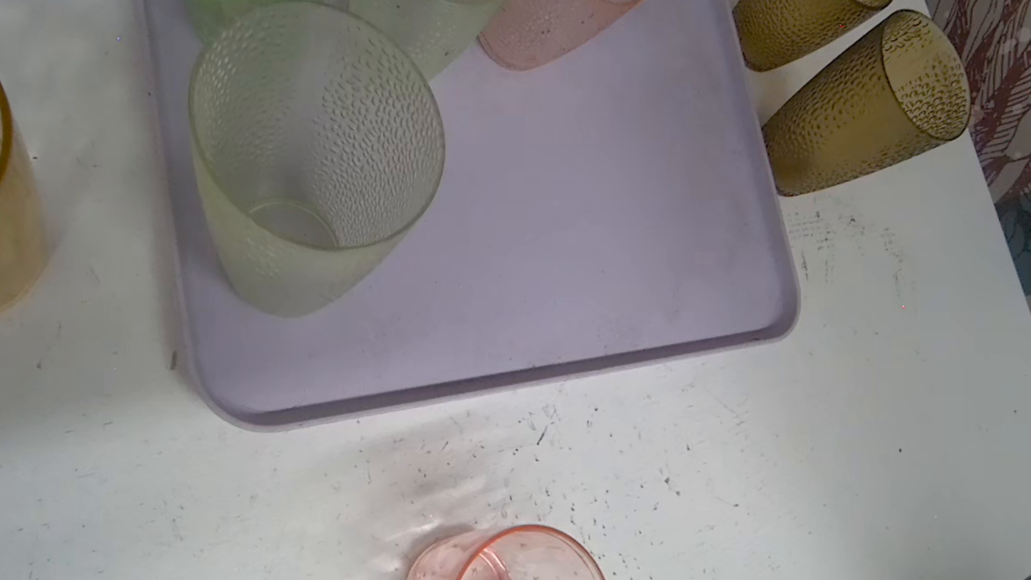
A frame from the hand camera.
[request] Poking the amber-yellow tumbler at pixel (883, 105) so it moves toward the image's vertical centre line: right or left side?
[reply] right
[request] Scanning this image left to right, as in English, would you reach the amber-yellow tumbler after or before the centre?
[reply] after
